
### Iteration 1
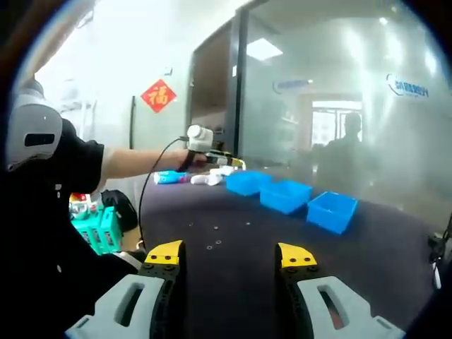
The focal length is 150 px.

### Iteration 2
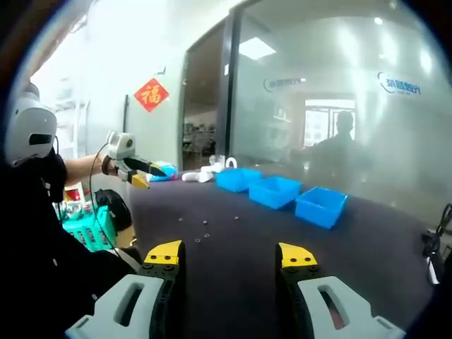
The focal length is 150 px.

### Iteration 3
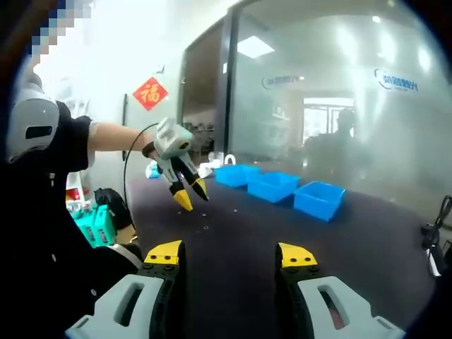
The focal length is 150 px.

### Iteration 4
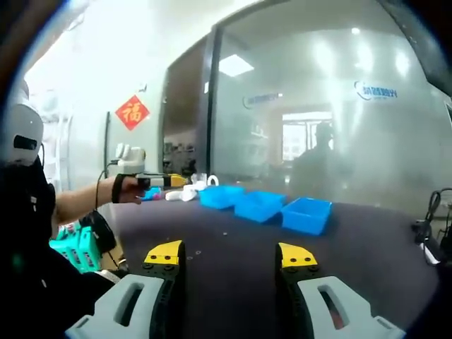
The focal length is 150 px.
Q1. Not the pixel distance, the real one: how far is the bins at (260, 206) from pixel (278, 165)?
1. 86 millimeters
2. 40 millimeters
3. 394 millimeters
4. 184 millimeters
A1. 3

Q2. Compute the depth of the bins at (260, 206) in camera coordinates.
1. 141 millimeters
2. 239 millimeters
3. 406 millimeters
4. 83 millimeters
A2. 3

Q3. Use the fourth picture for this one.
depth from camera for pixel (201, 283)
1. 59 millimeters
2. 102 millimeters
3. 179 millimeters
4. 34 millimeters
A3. 3

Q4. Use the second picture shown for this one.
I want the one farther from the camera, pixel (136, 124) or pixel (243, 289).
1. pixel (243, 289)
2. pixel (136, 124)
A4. 2

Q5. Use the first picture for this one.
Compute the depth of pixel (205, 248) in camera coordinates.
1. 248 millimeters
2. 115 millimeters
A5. 1

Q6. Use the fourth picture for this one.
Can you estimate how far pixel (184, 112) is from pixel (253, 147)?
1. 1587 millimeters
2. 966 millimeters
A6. 2

